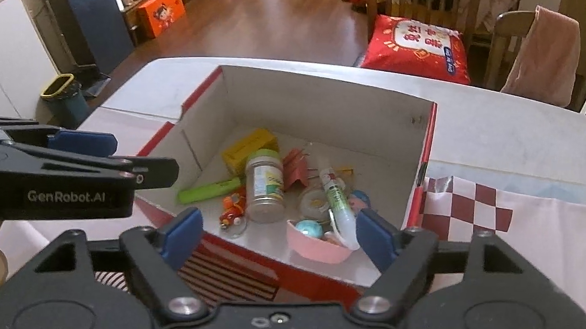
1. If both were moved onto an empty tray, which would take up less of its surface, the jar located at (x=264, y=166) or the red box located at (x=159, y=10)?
the jar
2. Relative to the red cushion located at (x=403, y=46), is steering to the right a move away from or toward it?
toward
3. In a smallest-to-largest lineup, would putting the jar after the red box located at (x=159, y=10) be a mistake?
yes
